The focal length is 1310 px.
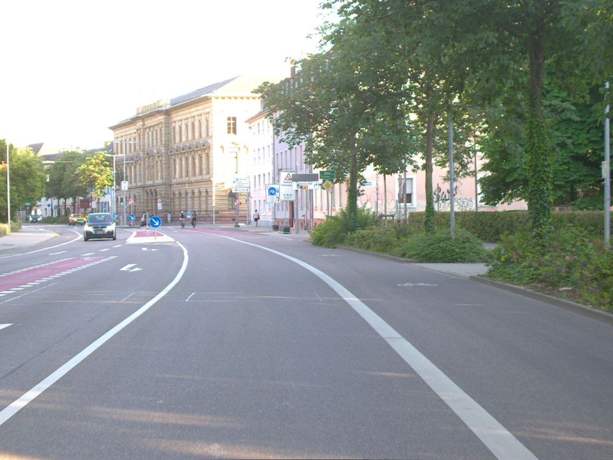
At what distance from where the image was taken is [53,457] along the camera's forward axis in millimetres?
8178

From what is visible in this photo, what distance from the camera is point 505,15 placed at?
2688 centimetres

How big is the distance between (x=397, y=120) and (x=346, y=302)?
865 inches

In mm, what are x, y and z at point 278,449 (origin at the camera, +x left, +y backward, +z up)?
(183, -8490, -1406)

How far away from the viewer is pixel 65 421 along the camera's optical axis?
9.59 meters

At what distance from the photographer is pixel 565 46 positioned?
28911mm

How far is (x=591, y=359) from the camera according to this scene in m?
13.8

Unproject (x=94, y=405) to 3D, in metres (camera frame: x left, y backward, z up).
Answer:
(1.67, -10.32, -1.37)

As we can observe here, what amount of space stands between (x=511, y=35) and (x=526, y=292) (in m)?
4.89

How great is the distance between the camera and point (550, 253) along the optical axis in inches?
1052

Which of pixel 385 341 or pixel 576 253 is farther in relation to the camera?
pixel 576 253

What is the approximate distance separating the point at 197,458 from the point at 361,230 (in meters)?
46.4

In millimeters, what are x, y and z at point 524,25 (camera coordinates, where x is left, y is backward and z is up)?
(-4536, -27279, 4228)

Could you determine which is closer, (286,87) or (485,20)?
(485,20)

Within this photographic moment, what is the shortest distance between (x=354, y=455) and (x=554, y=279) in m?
17.2

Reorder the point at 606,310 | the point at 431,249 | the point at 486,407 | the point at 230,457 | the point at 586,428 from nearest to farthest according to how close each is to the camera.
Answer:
the point at 230,457 < the point at 586,428 < the point at 486,407 < the point at 606,310 < the point at 431,249

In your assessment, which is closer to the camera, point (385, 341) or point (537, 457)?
point (537, 457)

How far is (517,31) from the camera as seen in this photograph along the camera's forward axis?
25436mm

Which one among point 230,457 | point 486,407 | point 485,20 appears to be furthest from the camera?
point 485,20

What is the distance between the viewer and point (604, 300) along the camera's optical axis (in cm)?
1970

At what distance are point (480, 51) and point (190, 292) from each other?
840cm

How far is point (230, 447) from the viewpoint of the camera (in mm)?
8484

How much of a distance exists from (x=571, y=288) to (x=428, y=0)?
767 centimetres
